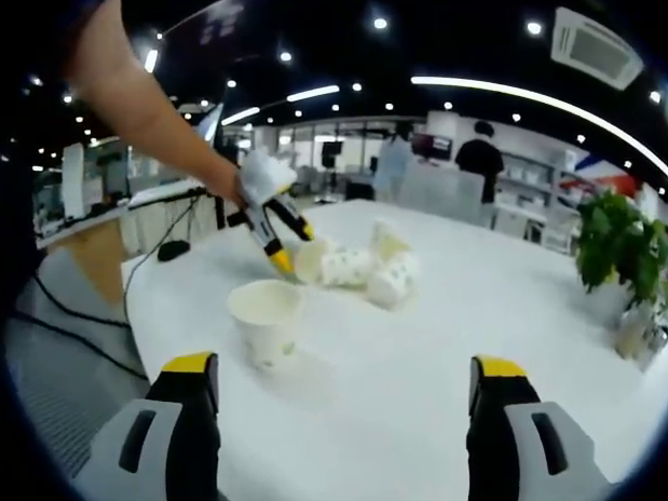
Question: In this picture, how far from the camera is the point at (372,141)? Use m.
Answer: Roughly 5.288 metres.

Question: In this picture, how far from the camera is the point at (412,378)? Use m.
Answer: Roughly 0.211 metres.

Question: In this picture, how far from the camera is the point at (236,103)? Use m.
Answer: Roughly 4.439 metres.

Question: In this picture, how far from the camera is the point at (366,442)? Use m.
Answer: Roughly 0.144 metres.

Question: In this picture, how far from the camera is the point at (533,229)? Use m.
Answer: Roughly 1.926 metres.

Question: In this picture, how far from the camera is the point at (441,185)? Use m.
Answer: Roughly 1.072 metres.

